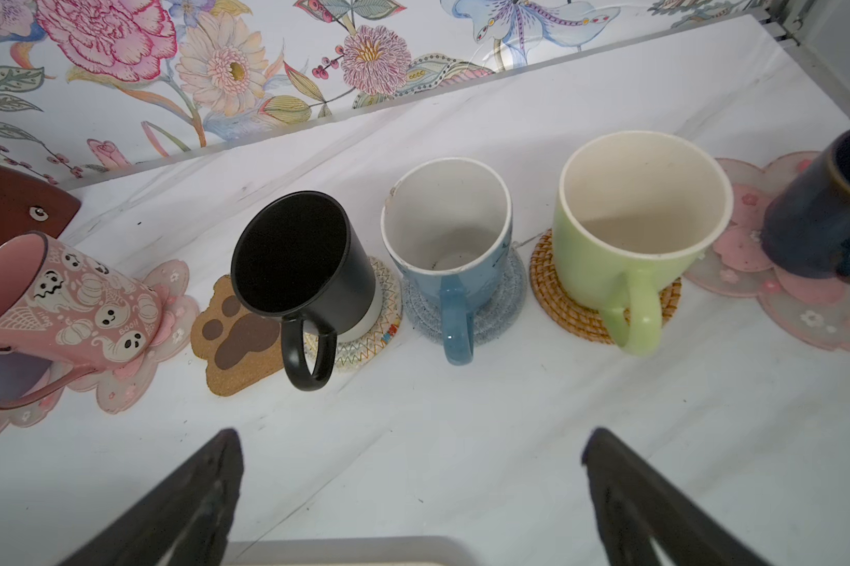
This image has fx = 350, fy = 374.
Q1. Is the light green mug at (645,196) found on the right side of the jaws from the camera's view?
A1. yes

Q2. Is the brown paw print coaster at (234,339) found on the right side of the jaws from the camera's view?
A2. no

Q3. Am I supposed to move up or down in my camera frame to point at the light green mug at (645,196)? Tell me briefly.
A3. Up.

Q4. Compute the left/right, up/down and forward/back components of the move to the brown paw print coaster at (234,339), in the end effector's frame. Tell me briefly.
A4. Move 16.6 cm left, 13.6 cm down and 20.5 cm forward.

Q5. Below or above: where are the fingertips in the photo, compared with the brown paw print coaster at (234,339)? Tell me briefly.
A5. In the photo, the fingertips are below the brown paw print coaster at (234,339).

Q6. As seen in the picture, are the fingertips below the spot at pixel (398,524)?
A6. No.

